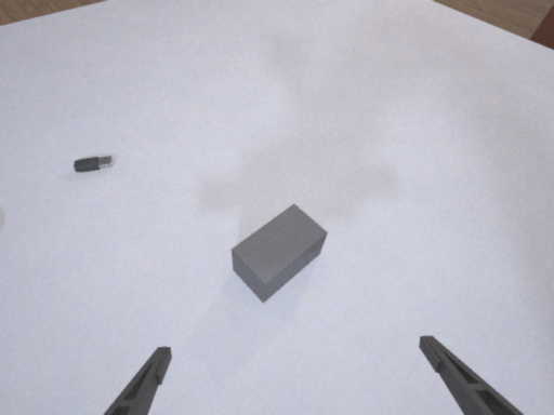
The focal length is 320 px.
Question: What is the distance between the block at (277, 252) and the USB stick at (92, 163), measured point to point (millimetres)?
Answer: Somewhere around 208 millimetres.

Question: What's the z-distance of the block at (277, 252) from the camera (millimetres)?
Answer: It's roughly 239 millimetres from the lens.

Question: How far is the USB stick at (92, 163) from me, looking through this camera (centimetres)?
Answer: Somewhere near 31.3 centimetres.

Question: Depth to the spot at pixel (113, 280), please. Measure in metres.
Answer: 0.254 metres or so.

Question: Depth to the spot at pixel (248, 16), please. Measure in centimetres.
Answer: Estimated at 54.6 centimetres.

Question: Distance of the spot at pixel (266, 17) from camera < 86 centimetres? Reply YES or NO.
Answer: YES

